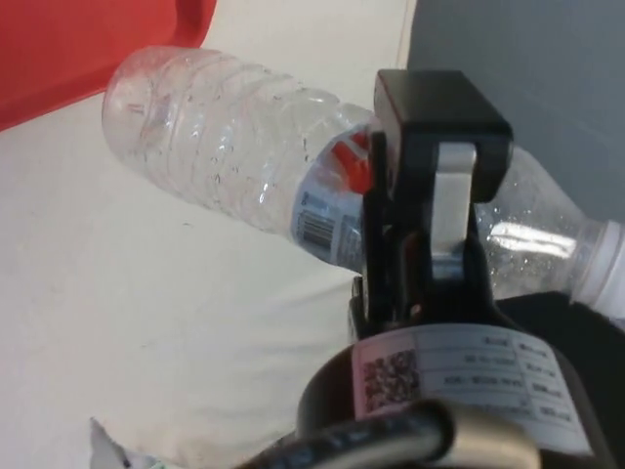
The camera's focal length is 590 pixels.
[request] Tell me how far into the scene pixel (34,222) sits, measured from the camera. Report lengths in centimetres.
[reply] 46 cm
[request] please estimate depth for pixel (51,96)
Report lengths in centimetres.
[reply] 40 cm
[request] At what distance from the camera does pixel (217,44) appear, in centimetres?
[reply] 47 cm
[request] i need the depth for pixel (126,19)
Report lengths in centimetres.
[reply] 40 cm
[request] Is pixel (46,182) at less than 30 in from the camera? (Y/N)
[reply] Y
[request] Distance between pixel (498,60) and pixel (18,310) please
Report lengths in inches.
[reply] 25 in
